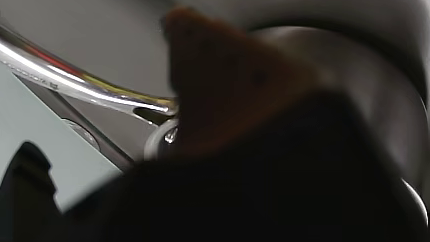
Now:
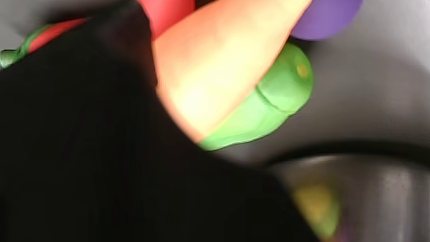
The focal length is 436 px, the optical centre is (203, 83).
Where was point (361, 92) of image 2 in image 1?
out of view
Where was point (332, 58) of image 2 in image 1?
out of view
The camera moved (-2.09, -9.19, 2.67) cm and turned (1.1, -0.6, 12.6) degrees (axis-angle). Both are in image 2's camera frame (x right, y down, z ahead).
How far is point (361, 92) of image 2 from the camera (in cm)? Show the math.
Match in image 1: out of view, so can't triangulate
Depth ≈ 22.5 cm
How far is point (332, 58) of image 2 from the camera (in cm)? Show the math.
Match in image 1: out of view, so can't triangulate
Depth ≈ 21.1 cm
